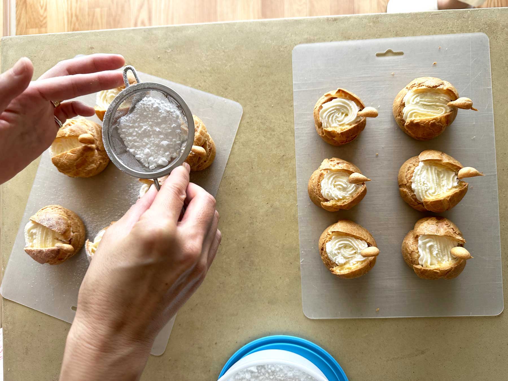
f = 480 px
[request] Give me the width of the sieve metal rim at (117, 104), please.
A: 21.8 centimeters B: 10.0 centimeters
[reply] B
[request] What is the direct line distance between the piped cream swirl at (425, 103) and the golden brown pastry shell at (424, 123)?
A: 4.7 centimeters B: 2.6 centimeters
[reply] B
[request] Is the translucent cutting board at (384, 171) small enough across to fit a 35 centimeters opening?
A: Yes B: No
[reply] A
